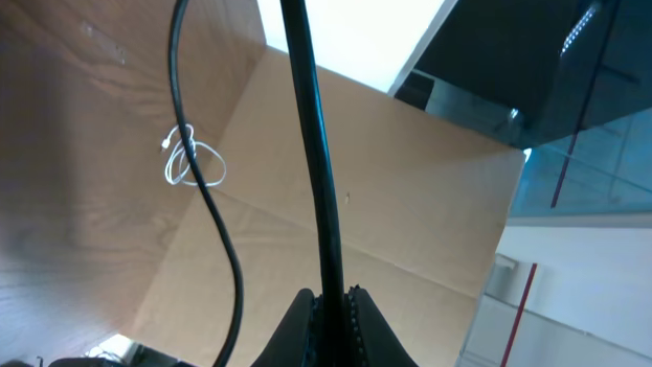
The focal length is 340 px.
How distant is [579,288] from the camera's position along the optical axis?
2748 mm

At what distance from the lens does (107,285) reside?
2.055 ft

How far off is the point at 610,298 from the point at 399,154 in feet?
9.235

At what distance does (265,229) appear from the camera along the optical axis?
0.872 metres

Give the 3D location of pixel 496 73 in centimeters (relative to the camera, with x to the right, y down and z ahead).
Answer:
(44.6, -28.7, 87.9)

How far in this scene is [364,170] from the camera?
90.2 centimetres

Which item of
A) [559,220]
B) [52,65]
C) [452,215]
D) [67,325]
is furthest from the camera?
[559,220]

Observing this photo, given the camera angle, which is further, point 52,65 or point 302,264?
point 302,264

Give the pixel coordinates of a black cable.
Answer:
(311, 131)

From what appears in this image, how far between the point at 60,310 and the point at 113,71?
374 millimetres

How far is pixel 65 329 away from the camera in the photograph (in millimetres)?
552

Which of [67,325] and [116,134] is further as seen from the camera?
[67,325]

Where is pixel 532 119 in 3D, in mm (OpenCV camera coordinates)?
(583, -181, 949)

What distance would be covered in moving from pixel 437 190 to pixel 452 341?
0.387 m

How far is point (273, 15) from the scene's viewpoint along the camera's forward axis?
790 mm

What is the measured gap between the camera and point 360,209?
2.916 feet

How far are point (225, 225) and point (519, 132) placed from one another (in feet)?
2.788

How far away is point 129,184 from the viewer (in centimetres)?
56.2
